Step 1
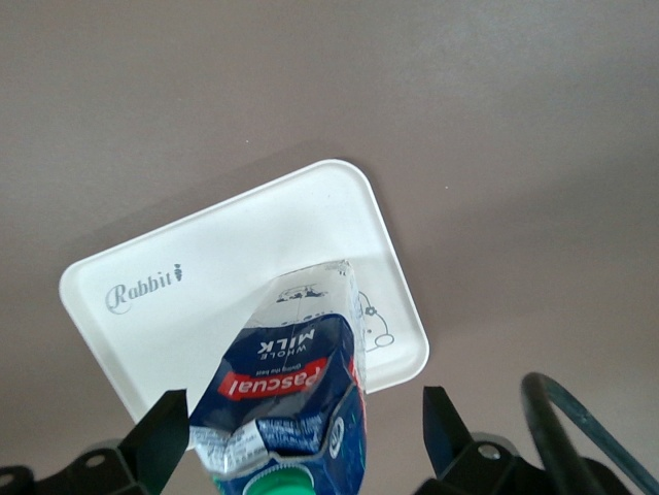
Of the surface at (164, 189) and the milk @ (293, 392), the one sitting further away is the surface at (164, 189).
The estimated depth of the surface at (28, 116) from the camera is 33.5 centimetres.
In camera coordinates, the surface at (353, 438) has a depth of 19.6 centimetres.
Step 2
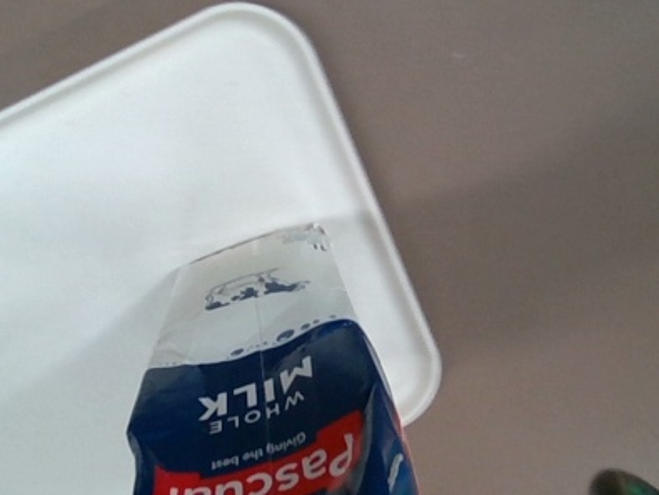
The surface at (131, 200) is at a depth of 28.7 centimetres.
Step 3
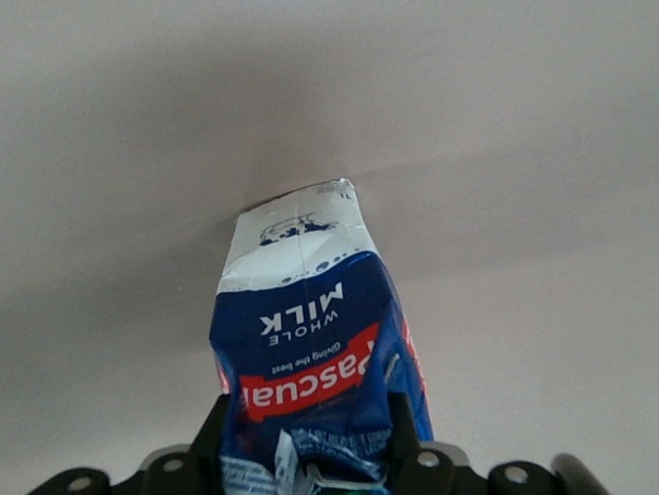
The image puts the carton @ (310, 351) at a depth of 16.2 centimetres.
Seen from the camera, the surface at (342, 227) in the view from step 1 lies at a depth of 34.1 centimetres.
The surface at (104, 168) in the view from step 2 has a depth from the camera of 28.2 centimetres.
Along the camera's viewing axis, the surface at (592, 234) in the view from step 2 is 32.4 centimetres out.
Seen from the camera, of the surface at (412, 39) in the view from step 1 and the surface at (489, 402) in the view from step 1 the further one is the surface at (489, 402) in the view from step 1.
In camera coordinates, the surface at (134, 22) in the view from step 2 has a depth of 27.3 centimetres.
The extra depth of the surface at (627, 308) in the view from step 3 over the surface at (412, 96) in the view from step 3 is 8.0 centimetres.
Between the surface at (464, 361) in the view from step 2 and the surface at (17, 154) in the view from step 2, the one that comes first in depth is the surface at (17, 154) in the view from step 2.
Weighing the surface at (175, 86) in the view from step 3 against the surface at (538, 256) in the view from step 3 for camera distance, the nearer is the surface at (175, 86) in the view from step 3.
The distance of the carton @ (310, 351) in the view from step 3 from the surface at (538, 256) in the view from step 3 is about 22.3 centimetres.
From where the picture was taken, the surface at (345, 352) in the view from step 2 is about 15.9 centimetres away.
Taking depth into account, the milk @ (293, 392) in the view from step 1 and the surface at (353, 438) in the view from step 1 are 4.1 centimetres apart.
